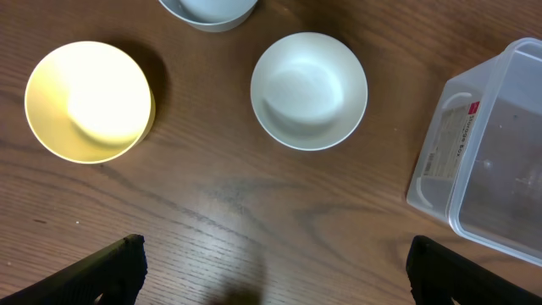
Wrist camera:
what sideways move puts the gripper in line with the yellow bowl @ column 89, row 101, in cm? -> 20.6 centimeters left.
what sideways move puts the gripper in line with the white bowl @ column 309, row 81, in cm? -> 4.3 centimeters right.
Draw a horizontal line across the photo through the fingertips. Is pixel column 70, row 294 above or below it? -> Below.
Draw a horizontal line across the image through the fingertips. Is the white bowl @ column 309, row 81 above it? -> Yes.
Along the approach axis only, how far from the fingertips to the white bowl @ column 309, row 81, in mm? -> Approx. 255 millimeters.
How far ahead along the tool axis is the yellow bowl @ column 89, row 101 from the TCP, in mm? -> Approx. 230 millimeters.
